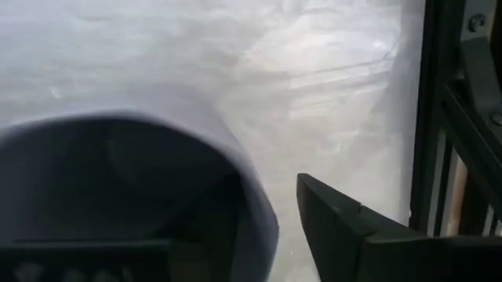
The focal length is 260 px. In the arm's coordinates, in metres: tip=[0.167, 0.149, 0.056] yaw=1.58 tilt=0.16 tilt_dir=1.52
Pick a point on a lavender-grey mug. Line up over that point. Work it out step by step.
Lavender-grey mug: pixel (234, 180)
Going straight down, the gripper lands at: (250, 131)
Gap right in the image ≈ -0.018 m
Gap up in the image ≈ 0.008 m, after correcting for the viewing angle (in raw pixels, the point is below the landing spot)
Image right, in the arm's axes = (cos(yaw), sin(yaw)) = (cos(1.58), sin(1.58)) = (-0.009, 1.000)
Image up, in the arm's axes = (-sin(yaw), cos(yaw)) = (-1.000, -0.009)
Move = gap right · image right + gap up · image up = -0.018 · (-0.009, 1.000) + 0.008 · (-1.000, -0.009) = (-0.008, -0.018) m
Goal = tip + move = (0.167, 0.149) + (-0.008, -0.018) = (0.159, 0.131) m
Length of the move = √((-0.008)² + (-0.018)²) = 0.01970 m
Already lined up (within 0.02 m)? 0.01970 < 0.02, so yes
